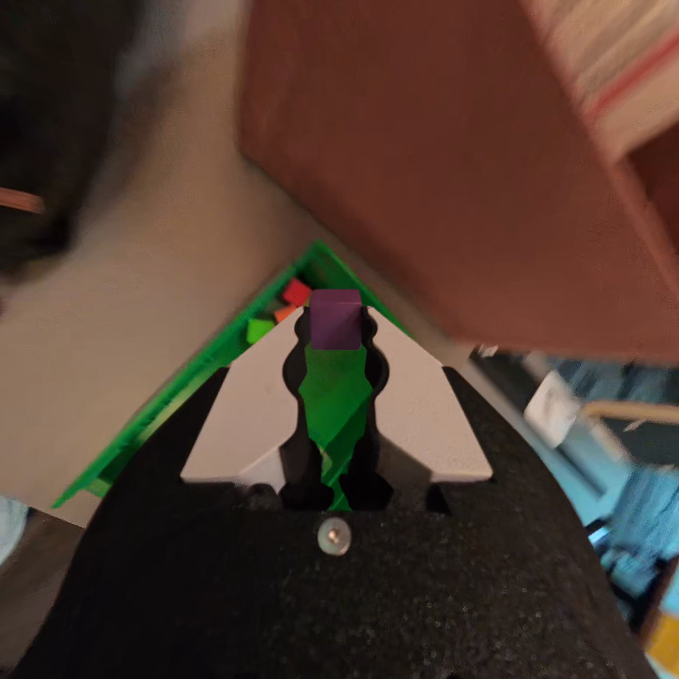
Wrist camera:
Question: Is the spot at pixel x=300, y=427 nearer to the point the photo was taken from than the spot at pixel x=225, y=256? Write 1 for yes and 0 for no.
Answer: 1

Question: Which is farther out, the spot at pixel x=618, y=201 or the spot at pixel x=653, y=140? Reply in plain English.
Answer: Of the spot at pixel x=618, y=201 and the spot at pixel x=653, y=140, the one with the larger depth is the spot at pixel x=653, y=140.

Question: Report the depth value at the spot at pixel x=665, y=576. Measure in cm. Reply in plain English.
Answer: From the lens, the spot at pixel x=665, y=576 is about 154.4 cm away.

